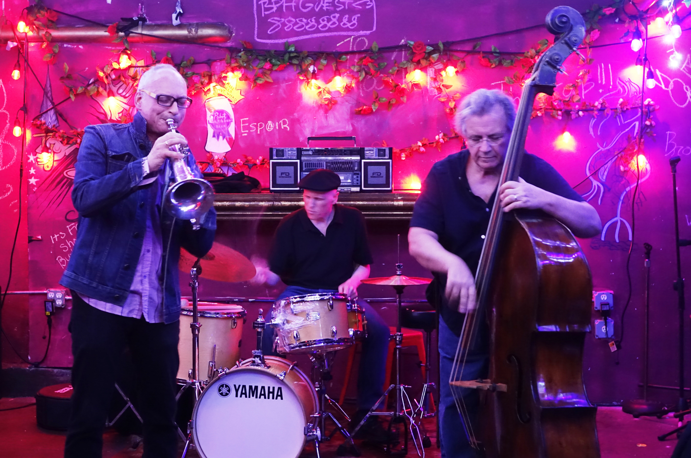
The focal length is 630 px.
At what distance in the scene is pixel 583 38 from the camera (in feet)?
6.39

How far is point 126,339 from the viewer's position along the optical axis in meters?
2.31

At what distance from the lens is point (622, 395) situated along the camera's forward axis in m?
4.82

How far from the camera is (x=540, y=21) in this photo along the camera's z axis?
4918 mm

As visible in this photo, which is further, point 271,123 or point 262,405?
point 271,123

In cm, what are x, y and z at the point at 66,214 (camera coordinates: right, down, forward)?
(-229, -12, 516)

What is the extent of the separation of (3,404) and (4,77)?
105 inches

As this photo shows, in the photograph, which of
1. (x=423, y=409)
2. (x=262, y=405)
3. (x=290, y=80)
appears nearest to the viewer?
(x=262, y=405)

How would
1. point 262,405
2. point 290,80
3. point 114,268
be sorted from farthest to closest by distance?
point 290,80 > point 262,405 > point 114,268

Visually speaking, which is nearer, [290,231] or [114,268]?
[114,268]

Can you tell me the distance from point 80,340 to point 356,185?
2861 millimetres

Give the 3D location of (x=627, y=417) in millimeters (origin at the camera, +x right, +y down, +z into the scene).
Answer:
(2024, 1353, 4535)

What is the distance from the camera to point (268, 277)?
437 centimetres

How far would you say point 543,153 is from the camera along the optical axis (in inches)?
194

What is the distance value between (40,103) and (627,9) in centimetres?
472

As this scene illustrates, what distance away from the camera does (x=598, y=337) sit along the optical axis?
4828 mm

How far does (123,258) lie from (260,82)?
309cm

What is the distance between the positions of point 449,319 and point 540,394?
573 millimetres

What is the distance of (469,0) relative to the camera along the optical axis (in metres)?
5.00

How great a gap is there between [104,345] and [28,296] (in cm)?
359

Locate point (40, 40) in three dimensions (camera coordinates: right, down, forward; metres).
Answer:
(-2.49, -1.54, 5.16)

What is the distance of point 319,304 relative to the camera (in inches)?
139

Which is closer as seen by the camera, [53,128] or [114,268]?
[114,268]
